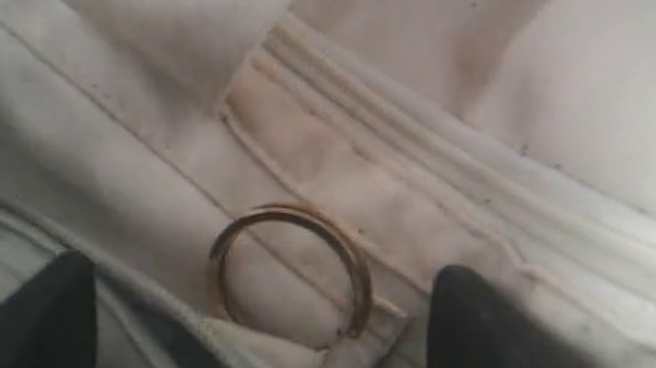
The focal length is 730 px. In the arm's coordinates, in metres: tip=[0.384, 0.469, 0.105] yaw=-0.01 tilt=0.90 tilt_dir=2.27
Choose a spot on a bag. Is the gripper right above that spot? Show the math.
Bag: pixel (432, 25)
Going straight down, the gripper lands at: (263, 318)
Gap right in the picture ≈ 0.023 m
Gap up in the picture ≈ 0.053 m
Picture right, in the arm's axes = (cos(yaw), sin(yaw)) = (cos(-0.01), sin(-0.01)) = (1.000, -0.010)
Picture up, in the arm's axes = (-sin(yaw), cos(yaw)) = (0.010, 1.000)
Move = gap right × picture right + gap up × picture up = 0.023 × (1.000, -0.010) + 0.053 × (0.010, 1.000) = (0.024, 0.053) m
Goal = tip + move = (0.384, 0.469) + (0.024, 0.053) = (0.408, 0.522) m
Distance to move = √(0.024² + 0.053²) = 0.058 m
Lined up (within 0.02 m)? 0.058 ≥ 0.02, so no
